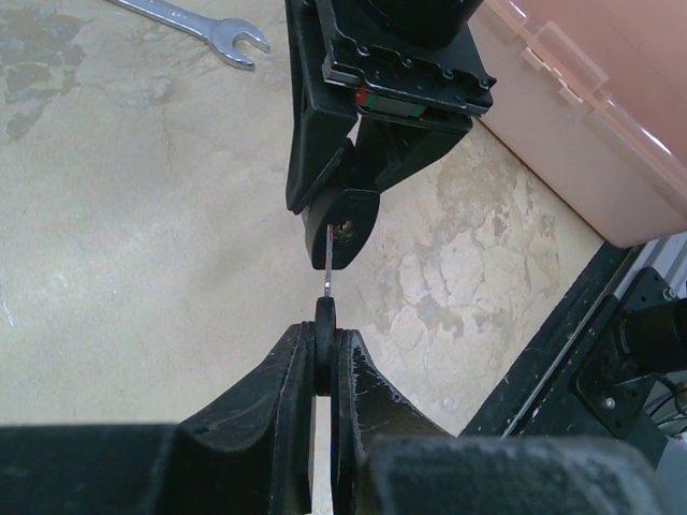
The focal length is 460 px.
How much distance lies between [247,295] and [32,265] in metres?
0.13

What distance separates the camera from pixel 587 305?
0.46m

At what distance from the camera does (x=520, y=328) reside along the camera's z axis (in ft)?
1.37

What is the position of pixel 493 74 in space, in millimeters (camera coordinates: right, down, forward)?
(142, -173, 433)

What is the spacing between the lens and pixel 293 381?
0.10 meters

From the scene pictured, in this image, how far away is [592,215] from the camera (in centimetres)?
48.5

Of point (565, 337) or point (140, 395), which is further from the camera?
point (565, 337)

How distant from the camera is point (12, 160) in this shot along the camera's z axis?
0.998ft

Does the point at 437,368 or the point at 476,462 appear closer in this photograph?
the point at 476,462

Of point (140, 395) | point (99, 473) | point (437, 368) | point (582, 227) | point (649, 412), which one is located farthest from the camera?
point (582, 227)

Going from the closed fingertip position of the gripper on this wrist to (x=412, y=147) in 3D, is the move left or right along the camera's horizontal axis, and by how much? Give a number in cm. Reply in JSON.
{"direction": "right", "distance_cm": 3.8}

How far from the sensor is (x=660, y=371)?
1.358ft

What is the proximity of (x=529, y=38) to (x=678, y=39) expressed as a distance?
0.350 ft

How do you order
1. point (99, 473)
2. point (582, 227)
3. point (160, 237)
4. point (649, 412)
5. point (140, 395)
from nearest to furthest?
point (99, 473) → point (140, 395) → point (160, 237) → point (649, 412) → point (582, 227)

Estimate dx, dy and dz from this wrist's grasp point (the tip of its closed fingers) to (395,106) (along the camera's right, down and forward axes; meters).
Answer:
(0.027, -0.087, 0.041)

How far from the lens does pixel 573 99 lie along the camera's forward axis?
390mm

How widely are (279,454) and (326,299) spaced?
0.08m

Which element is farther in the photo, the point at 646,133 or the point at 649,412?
the point at 649,412

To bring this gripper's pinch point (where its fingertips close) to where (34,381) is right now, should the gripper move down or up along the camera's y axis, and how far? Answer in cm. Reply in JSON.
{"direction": "down", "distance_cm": 4.6}

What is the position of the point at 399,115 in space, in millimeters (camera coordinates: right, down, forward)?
(24, -60, 194)

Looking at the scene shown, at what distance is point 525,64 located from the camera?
40.5 cm

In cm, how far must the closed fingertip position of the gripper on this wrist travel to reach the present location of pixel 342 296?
21.2

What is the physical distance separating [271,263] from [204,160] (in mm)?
95

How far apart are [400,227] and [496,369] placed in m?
0.15

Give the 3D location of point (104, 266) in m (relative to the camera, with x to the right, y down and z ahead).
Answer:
(-0.156, 0.006, 0.302)

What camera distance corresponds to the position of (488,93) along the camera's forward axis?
207 mm

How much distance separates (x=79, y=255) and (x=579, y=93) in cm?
40.8
